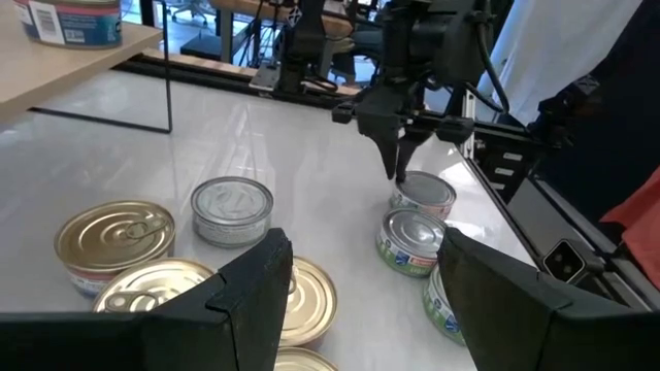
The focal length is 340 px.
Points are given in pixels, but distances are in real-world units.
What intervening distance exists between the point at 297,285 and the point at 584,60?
114.33 inches

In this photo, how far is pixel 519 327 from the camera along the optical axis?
0.217 feet

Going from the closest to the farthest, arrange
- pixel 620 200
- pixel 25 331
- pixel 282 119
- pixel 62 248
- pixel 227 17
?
pixel 25 331 → pixel 62 248 → pixel 282 119 → pixel 227 17 → pixel 620 200

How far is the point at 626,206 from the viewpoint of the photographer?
1860mm

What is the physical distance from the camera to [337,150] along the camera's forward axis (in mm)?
575

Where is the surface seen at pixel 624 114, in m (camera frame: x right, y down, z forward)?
(1.782, -0.455, 2.022)

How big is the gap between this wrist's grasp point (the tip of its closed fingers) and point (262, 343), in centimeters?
4.5

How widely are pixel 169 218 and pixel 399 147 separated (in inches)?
10.88

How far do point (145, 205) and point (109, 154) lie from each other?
0.613 ft

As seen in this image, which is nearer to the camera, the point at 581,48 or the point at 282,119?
the point at 282,119

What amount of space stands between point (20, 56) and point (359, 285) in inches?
14.29

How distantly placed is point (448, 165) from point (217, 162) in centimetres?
40.6

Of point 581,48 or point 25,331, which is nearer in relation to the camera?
point 25,331

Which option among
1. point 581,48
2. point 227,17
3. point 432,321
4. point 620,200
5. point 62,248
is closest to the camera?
point 62,248

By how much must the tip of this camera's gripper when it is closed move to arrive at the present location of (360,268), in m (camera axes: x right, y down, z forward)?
(0.019, 0.067, 0.253)

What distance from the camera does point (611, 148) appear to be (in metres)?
2.091

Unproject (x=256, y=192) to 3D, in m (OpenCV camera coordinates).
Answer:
(-0.088, 0.004, 0.380)

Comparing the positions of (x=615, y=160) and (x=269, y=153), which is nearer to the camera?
(x=269, y=153)

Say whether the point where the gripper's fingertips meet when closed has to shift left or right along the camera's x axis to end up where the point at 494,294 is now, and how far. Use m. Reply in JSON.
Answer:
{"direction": "right", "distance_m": 0.026}

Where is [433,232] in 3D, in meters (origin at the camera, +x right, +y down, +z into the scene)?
(0.116, 0.050, 0.386)

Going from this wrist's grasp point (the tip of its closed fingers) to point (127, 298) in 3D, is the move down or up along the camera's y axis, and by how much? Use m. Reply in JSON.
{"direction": "down", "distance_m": 0.058}

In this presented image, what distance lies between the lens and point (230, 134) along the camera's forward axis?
545 millimetres

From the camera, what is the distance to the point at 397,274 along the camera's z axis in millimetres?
367

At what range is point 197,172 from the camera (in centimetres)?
44.3

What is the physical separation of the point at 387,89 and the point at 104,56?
0.290 m

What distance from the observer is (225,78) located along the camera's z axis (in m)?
0.704

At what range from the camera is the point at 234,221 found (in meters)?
0.335
